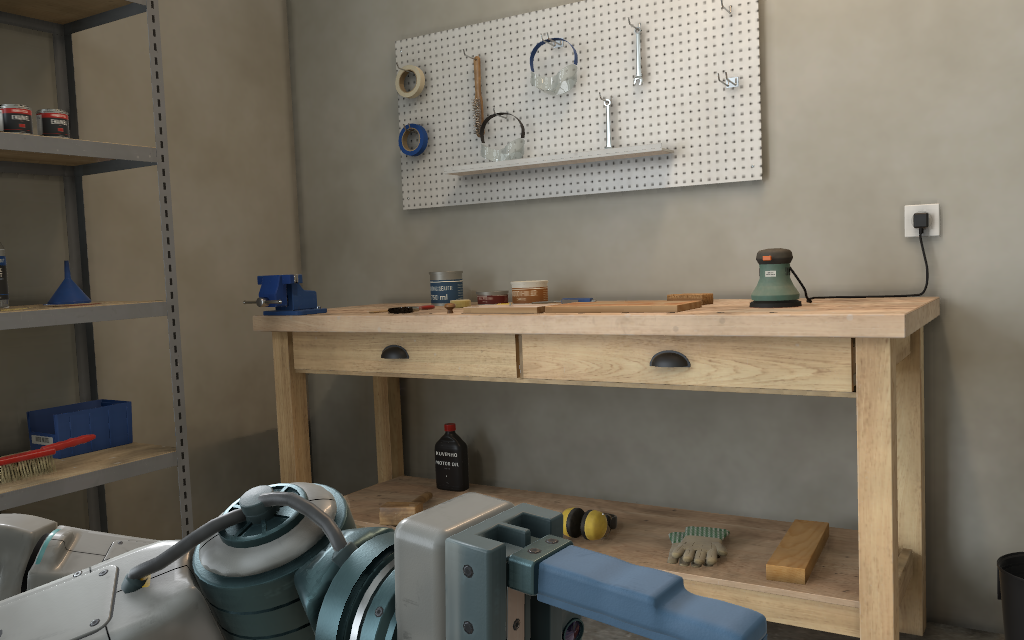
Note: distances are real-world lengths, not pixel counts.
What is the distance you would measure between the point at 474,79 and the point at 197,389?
56.79 inches

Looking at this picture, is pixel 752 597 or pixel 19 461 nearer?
pixel 752 597

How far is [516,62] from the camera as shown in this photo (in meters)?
2.867

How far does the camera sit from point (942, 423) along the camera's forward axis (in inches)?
90.67

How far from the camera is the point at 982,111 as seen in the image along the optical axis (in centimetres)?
219.8

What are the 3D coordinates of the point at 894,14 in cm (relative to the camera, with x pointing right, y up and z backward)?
(100.2, 80.1, -228.6)

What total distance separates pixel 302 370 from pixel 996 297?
1980 millimetres

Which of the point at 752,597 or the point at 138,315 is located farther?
the point at 138,315

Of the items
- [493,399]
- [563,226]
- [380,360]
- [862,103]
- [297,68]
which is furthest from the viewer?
[297,68]

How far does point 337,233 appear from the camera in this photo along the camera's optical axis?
11.057 ft

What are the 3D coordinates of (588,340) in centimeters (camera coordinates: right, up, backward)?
(19.3, -5.2, -220.0)

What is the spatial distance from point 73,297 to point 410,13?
1491 mm

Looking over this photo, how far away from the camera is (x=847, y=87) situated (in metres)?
2.361

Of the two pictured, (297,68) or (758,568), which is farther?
(297,68)

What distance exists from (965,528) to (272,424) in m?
2.370

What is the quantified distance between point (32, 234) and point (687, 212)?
6.369 feet

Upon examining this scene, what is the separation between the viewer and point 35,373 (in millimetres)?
2575

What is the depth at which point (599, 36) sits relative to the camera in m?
2.705

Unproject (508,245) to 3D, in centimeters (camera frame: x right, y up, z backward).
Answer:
(-1.2, 25.3, -296.7)

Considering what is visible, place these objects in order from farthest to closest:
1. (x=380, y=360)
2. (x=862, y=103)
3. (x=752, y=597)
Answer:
1. (x=380, y=360)
2. (x=862, y=103)
3. (x=752, y=597)

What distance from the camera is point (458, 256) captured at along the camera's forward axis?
3.079 meters

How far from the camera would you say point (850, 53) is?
235.0 cm

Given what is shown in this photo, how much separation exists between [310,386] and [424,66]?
1.340m
